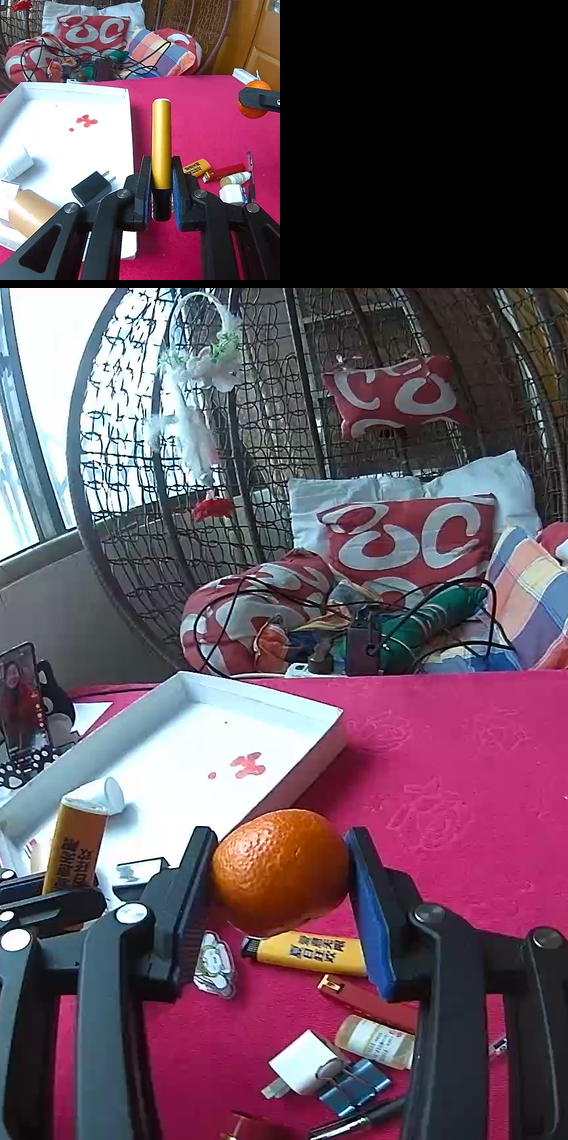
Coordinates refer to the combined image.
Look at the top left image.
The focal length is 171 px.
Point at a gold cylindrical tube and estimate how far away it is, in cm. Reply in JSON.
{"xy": [161, 138], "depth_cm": 10.2}
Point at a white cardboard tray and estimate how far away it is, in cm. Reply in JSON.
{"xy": [56, 94], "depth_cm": 31.3}
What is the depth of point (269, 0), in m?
0.508
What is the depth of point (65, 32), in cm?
60.8
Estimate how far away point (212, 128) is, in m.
0.357
